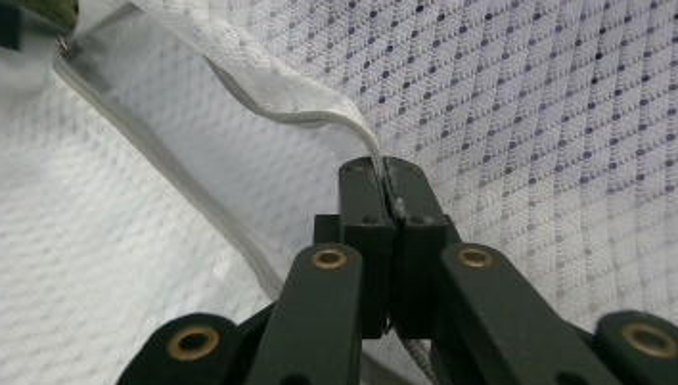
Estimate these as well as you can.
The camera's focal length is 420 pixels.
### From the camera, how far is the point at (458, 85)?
14.6 cm

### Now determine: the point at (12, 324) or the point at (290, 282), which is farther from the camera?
The point at (12, 324)

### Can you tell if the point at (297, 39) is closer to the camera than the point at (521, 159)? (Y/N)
N

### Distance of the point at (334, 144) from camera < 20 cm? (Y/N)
Y

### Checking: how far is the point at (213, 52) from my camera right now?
16.1 cm

